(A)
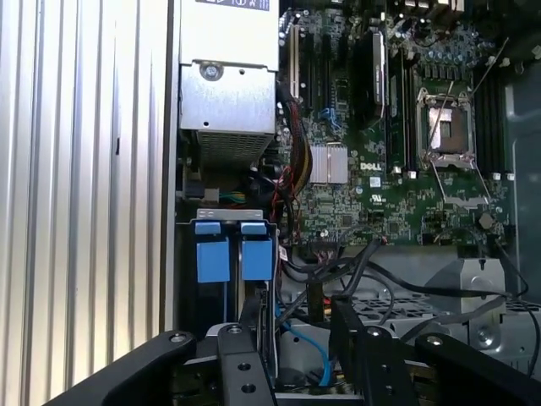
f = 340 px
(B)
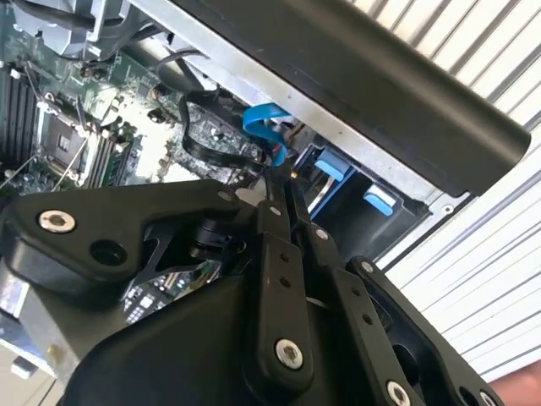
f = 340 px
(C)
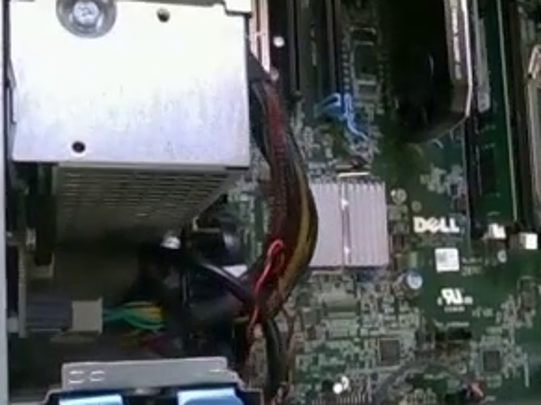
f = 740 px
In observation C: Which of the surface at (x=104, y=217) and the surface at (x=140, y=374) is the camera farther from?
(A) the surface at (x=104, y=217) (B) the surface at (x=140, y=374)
(A) the surface at (x=104, y=217)
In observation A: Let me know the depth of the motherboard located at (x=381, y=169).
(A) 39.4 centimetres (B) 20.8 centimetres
(A) 39.4 centimetres
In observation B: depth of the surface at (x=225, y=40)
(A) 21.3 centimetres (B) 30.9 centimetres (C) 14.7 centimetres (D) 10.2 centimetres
(C) 14.7 centimetres
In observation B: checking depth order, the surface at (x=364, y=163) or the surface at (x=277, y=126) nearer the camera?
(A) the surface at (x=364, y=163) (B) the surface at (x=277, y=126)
(A) the surface at (x=364, y=163)
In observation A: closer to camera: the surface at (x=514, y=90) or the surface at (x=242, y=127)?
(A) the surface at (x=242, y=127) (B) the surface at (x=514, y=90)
(A) the surface at (x=242, y=127)
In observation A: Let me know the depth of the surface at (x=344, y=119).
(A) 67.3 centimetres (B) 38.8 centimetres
(B) 38.8 centimetres
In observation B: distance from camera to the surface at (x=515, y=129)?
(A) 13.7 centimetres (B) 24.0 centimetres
(A) 13.7 centimetres
